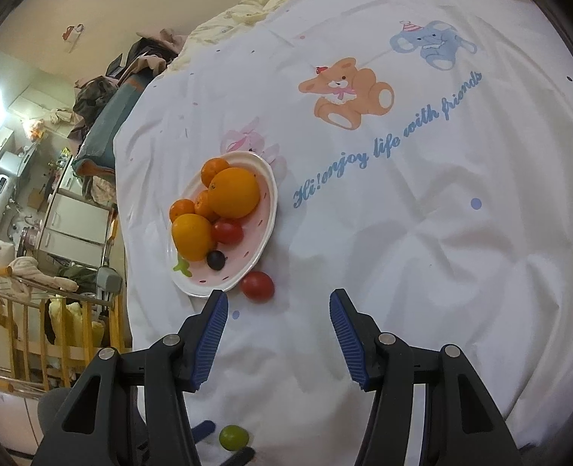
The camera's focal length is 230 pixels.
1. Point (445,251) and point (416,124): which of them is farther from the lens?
point (416,124)
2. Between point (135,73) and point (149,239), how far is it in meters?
0.791m
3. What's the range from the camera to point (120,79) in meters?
0.596m
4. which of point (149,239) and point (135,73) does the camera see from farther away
point (135,73)
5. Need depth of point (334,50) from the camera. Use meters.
0.273m
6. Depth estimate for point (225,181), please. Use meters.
0.252m
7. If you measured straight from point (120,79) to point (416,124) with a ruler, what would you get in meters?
1.020m
